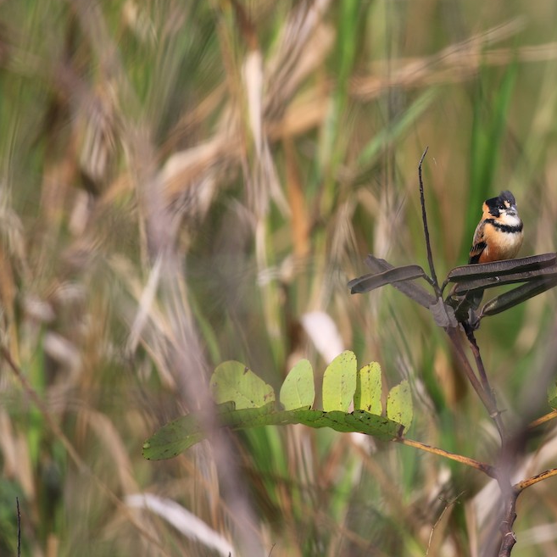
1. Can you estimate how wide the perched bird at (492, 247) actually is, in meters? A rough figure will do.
about 0.03 m
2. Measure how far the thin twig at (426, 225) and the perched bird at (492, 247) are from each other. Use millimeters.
about 245 mm
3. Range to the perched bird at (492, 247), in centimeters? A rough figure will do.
about 108 cm
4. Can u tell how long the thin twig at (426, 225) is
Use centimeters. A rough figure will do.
about 9 cm
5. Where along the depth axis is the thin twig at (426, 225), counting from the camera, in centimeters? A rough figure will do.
about 84 cm
